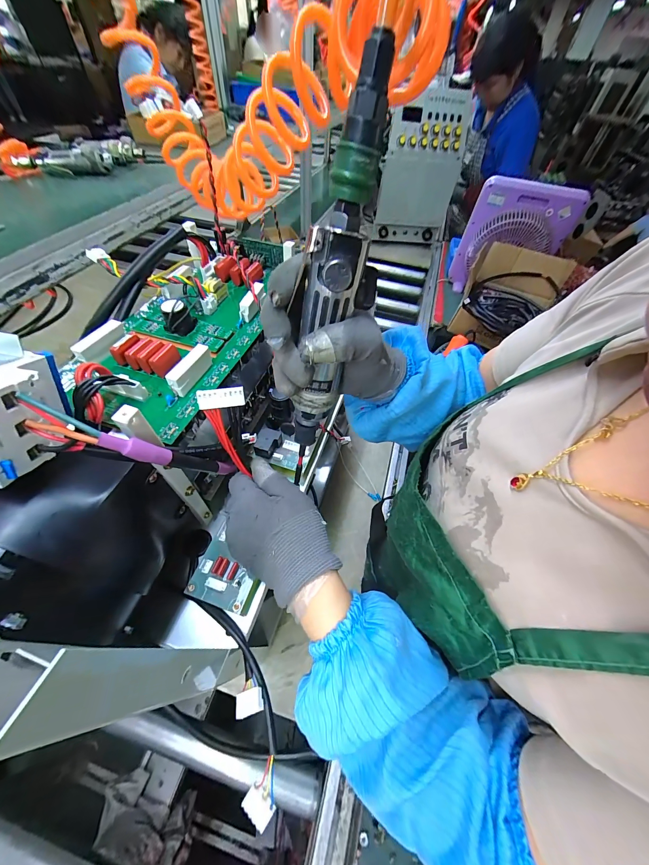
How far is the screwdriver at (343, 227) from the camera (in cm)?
21.9
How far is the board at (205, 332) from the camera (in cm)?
31.4
